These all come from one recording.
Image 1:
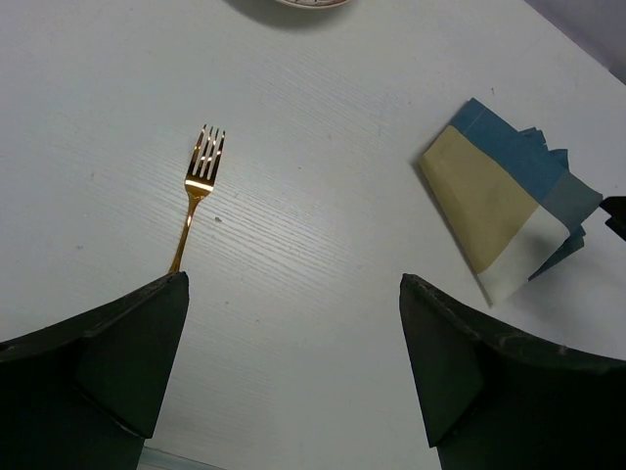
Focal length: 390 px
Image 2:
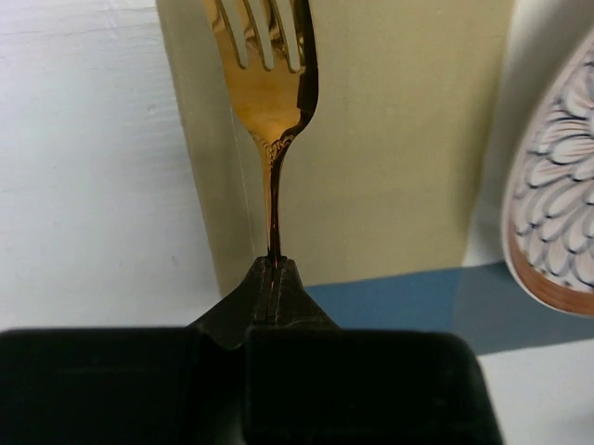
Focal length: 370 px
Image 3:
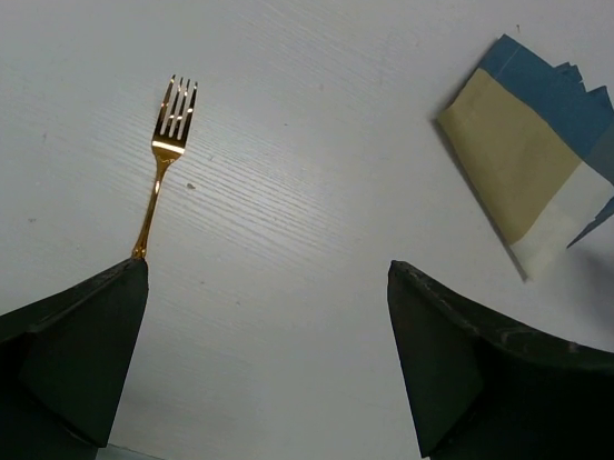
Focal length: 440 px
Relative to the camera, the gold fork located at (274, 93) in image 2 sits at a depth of 11.6cm.
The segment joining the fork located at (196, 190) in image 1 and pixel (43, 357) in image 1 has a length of 30.6cm.
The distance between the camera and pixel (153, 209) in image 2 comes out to 18.3cm.
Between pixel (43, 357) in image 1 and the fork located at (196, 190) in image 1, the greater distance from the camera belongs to the fork located at (196, 190) in image 1.
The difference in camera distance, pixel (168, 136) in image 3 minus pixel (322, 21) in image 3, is -5.8cm.
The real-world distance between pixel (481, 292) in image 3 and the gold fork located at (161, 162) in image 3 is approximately 33.6cm.
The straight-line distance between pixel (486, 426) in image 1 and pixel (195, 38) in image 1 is 41.2cm.
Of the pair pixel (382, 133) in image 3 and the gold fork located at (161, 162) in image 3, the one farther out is pixel (382, 133) in image 3.
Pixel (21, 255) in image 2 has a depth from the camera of 18.8cm.
